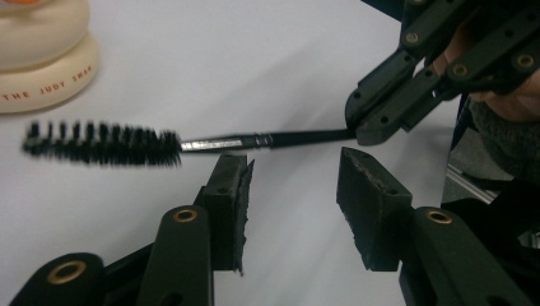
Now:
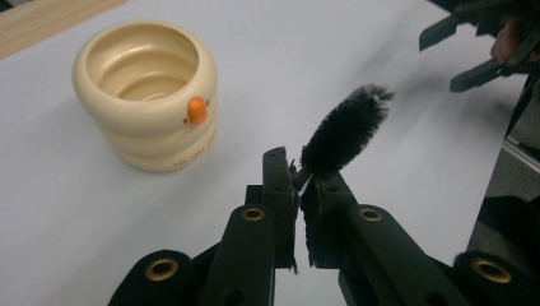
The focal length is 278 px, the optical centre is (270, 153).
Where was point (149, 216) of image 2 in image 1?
out of view
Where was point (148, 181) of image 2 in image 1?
out of view
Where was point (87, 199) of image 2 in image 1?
out of view
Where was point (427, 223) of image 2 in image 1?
hidden
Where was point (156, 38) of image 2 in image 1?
out of view
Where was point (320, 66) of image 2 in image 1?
[252, 37]
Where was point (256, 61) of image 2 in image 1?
[174, 23]
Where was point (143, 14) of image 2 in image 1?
out of view
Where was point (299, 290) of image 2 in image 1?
hidden
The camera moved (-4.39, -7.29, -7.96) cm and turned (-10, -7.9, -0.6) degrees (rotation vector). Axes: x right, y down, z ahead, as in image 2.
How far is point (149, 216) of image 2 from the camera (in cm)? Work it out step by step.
In image 1: out of view, so can't triangulate
Depth ≈ 24.9 cm
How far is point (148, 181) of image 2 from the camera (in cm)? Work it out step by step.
In image 1: out of view, so can't triangulate
Depth ≈ 26.3 cm
